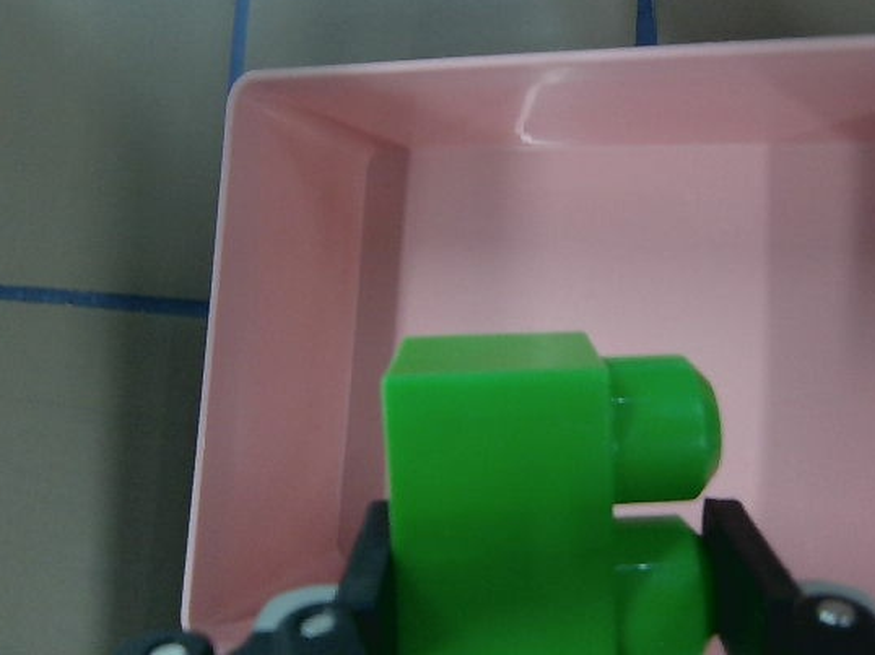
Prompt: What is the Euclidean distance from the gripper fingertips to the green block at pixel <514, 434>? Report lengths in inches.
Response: 1.8 in from the fingertips.

